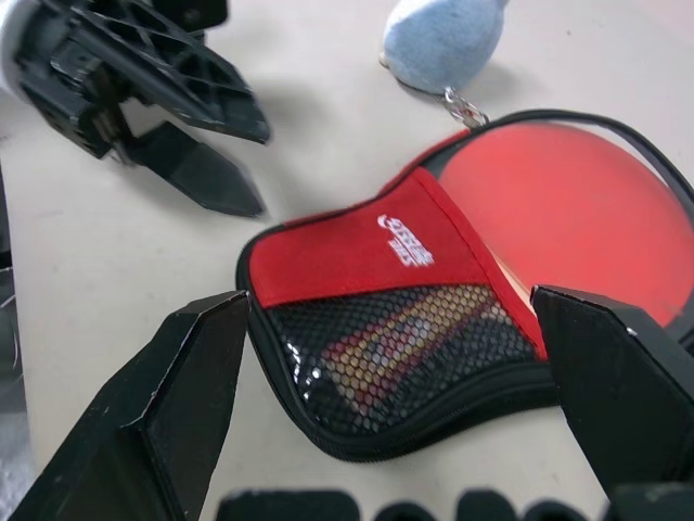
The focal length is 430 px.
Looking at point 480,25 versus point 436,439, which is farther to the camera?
point 480,25

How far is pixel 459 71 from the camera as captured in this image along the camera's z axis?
274mm

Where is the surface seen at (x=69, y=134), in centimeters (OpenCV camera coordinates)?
(-12.8, -5.9, 20.1)

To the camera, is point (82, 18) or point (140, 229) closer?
point (82, 18)

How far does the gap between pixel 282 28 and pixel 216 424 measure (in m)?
0.31

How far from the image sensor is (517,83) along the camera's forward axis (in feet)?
1.05

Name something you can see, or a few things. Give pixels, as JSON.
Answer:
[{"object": "mesh pocket", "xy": [407, 343]}]

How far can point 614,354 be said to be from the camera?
0.07m

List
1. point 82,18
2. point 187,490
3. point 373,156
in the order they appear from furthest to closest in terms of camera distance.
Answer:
point 373,156 → point 82,18 → point 187,490

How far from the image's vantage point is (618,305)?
7.8 cm

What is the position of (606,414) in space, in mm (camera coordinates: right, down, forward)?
(45, 27, 74)

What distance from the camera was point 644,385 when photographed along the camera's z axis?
65 millimetres

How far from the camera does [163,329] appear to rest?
2.95 inches

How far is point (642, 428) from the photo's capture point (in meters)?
0.07

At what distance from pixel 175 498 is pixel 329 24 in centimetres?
33.9

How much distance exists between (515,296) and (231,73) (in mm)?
159

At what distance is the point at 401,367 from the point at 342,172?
0.12 m

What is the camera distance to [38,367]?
183 mm
